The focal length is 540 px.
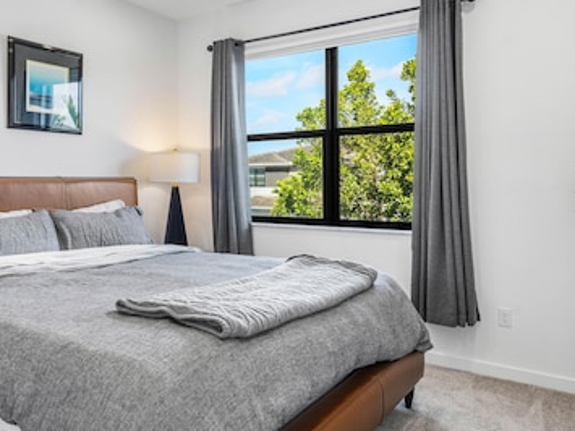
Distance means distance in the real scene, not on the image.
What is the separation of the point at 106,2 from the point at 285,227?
2274mm

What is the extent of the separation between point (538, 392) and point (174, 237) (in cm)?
265

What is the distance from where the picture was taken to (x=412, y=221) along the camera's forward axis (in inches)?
148

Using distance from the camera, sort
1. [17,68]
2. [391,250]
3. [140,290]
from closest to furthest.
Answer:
[140,290] < [17,68] < [391,250]

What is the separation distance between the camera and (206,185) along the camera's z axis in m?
4.66

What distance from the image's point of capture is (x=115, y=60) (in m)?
4.08

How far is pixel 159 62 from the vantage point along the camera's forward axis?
453cm

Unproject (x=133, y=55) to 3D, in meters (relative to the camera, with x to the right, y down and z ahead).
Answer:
(-1.28, -1.33, 4.25)

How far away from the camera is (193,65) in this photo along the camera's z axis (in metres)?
4.64

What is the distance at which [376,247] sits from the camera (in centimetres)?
395

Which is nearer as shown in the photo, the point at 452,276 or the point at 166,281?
the point at 166,281

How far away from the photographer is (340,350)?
2043 millimetres

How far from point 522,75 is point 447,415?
1991 millimetres

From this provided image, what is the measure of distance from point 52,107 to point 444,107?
8.58ft

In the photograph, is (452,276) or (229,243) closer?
(452,276)

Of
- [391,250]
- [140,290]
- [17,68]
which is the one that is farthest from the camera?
[391,250]

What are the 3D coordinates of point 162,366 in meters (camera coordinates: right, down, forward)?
(-0.33, 0.39, 1.38)

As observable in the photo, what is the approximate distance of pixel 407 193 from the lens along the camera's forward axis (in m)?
3.94

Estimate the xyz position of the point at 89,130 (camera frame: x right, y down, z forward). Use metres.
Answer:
(-1.51, -0.65, 3.90)

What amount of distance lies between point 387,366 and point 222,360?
1.19 m

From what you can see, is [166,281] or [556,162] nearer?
[166,281]

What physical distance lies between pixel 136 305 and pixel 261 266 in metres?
1.21

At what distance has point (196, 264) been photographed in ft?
9.50
